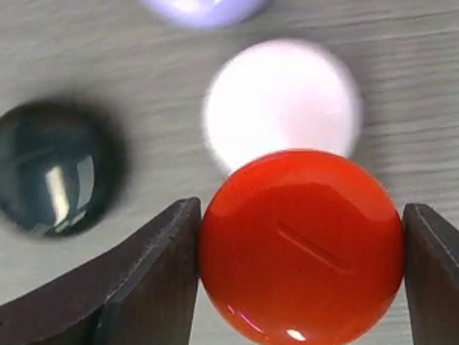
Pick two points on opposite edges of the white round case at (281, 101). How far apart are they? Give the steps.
True size: about 5.2 cm
Edge pixels: (201, 113), (358, 91)
Apparent size = sqrt((358 - 201)^2 + (113 - 91)^2) = 159 px
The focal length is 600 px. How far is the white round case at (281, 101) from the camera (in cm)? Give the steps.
Distance from the camera = focal length * true size / apparent size = 600 * 5.2 / 159 = 19.6 cm
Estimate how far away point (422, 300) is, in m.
0.124
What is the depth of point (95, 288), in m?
0.091
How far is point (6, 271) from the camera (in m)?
0.225
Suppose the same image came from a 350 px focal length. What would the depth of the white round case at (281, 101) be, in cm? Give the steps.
Distance from the camera = focal length * true size / apparent size = 350 * 5.2 / 159 = 11.4 cm
